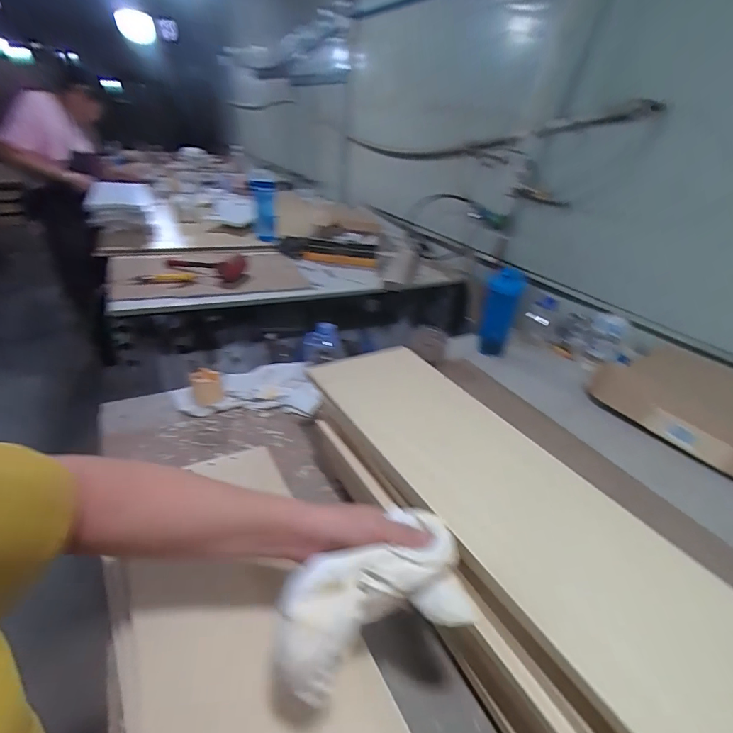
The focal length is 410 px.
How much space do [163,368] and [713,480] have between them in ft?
6.08

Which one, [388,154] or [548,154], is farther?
[388,154]

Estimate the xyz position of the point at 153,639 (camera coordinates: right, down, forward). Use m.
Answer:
(-0.217, 0.278, 0.417)

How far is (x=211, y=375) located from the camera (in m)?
0.81

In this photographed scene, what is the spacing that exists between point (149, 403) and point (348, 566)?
0.63m

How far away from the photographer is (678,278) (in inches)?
53.08

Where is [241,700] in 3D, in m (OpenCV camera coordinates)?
(-0.126, 0.336, 0.413)

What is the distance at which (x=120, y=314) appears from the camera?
128.0 cm

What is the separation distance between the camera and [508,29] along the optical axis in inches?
62.31

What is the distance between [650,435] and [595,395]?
14.4cm

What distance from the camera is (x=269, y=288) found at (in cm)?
148.3

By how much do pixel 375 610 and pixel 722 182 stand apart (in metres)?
1.43

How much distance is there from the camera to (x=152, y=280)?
4.780ft

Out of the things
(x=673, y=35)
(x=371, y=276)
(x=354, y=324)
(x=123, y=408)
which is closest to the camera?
(x=123, y=408)

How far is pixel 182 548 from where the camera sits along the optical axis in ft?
1.15

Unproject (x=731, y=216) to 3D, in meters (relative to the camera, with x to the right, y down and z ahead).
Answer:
(1.051, -0.431, 1.180)

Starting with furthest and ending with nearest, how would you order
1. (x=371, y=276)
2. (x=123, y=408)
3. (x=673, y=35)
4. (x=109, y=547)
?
(x=371, y=276), (x=673, y=35), (x=123, y=408), (x=109, y=547)

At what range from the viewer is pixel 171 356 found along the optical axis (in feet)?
5.80

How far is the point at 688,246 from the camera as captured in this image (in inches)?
49.82

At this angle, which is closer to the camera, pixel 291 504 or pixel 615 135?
pixel 291 504

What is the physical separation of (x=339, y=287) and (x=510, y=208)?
74.1 centimetres

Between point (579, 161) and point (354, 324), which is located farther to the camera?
point (354, 324)

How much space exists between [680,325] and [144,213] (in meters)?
2.26
